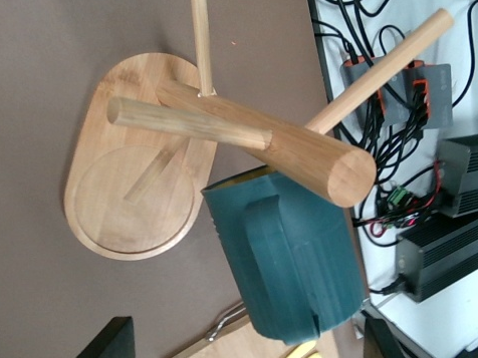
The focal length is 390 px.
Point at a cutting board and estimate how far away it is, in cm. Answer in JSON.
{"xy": [137, 182], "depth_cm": 38.9}
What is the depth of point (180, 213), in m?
0.43
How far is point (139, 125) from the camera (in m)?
0.14
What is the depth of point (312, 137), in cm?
16.8
